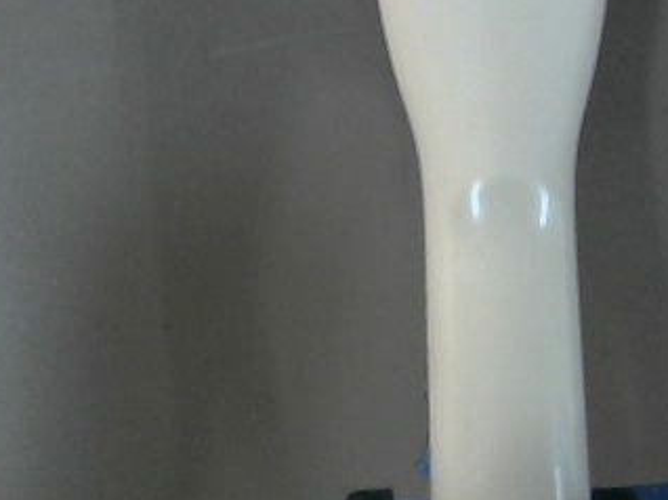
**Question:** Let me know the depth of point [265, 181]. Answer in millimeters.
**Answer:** ~207 mm

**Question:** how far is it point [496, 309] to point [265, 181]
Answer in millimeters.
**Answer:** ~77 mm

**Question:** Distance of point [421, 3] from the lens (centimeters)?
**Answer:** ~14.6 cm

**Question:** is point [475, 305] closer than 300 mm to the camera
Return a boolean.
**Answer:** true

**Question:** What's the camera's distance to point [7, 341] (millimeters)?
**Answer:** ~219 mm

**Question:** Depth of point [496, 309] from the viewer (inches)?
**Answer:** ~5.7 in

